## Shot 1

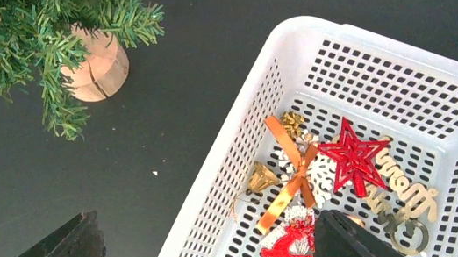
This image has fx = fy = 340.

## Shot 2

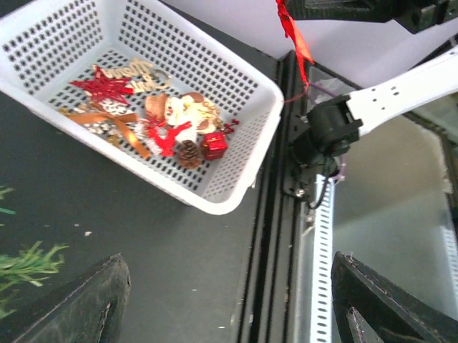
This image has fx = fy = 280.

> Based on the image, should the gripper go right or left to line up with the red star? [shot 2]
left
